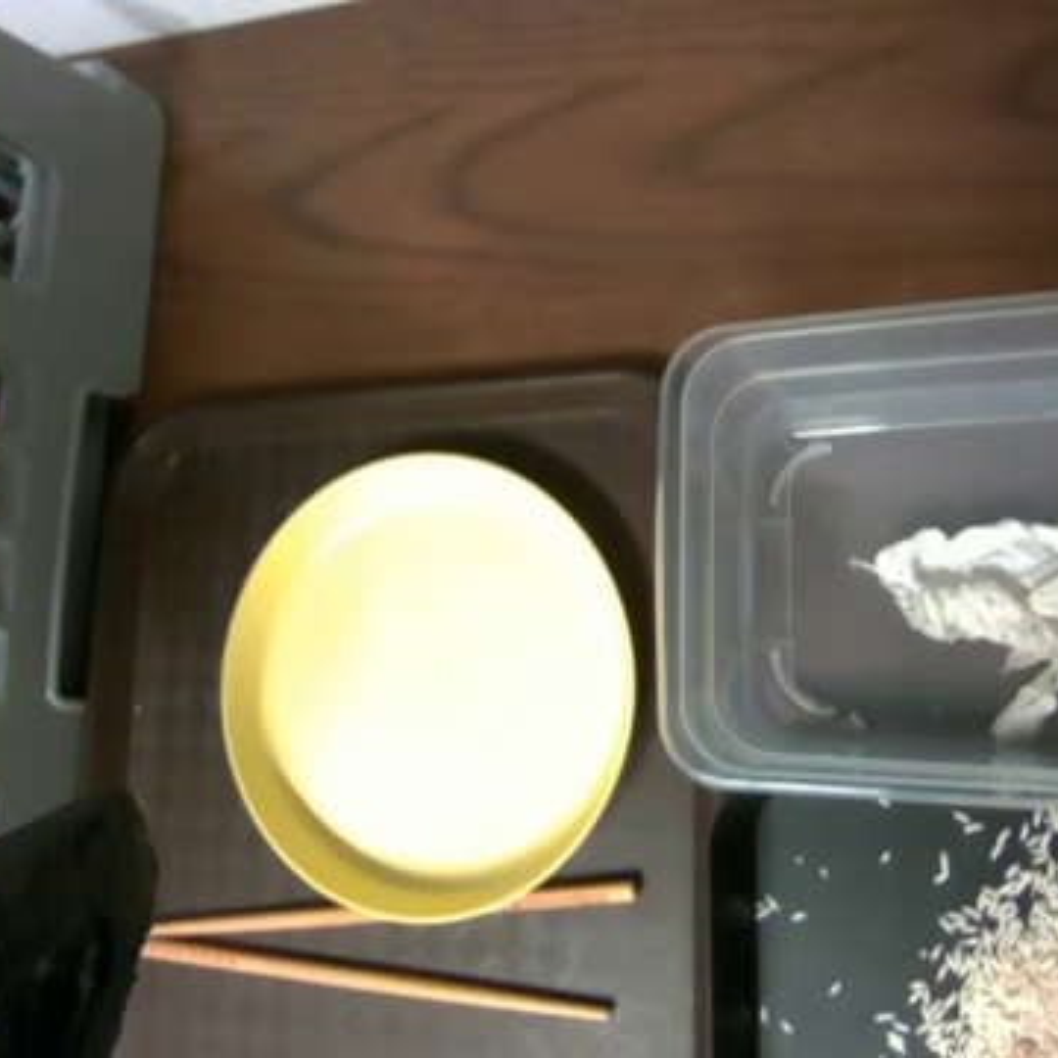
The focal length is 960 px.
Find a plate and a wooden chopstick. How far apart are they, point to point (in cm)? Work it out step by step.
Plate: pixel (427, 659), depth ≈ 40.4 cm
Wooden chopstick: pixel (289, 968), depth ≈ 40.2 cm
Difference in the image plane ≈ 14.4 cm
Depth difference = 40.4 − 40.2 = 0.2 cm
Total distance = √(difference in the image plane² + depth difference²) = √(14.4² + 0.2²) = 14.4 cm
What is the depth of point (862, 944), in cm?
33.7
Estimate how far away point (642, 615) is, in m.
0.38
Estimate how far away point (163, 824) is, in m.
0.43
